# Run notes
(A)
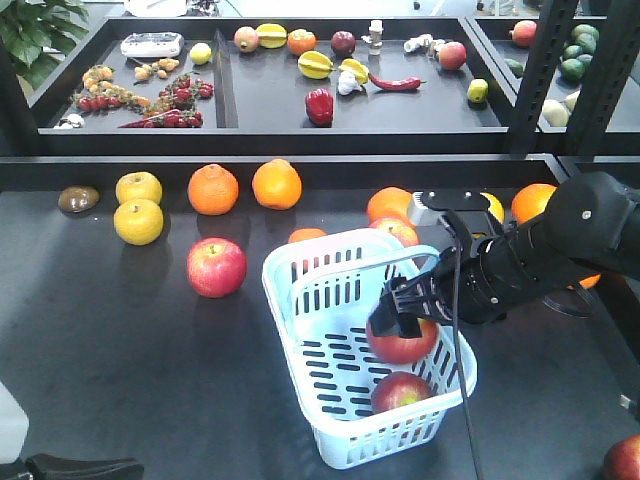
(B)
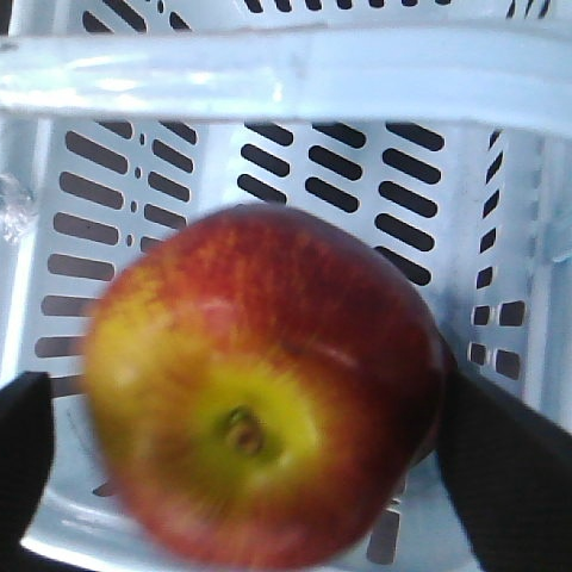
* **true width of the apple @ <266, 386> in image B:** 67 millimeters
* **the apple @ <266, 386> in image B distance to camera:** 109 millimeters
